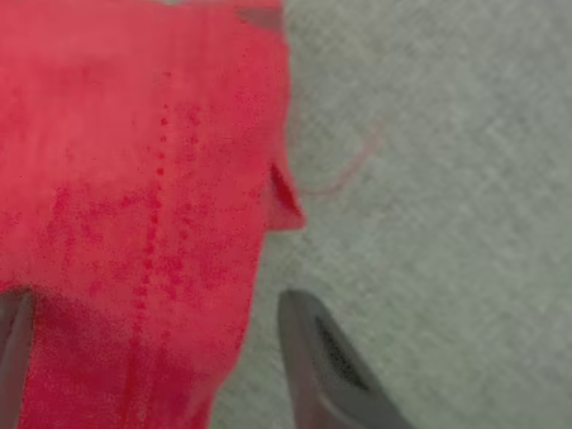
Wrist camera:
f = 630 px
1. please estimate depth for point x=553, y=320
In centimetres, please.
Roughly 14.8 centimetres
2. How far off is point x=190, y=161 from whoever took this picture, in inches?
Roughly 4.1 inches
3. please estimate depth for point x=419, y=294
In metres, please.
Roughly 0.136 metres
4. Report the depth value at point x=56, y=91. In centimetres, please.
Roughly 10.1 centimetres
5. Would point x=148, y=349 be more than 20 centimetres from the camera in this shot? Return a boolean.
False
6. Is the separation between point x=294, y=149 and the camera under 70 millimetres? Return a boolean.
False
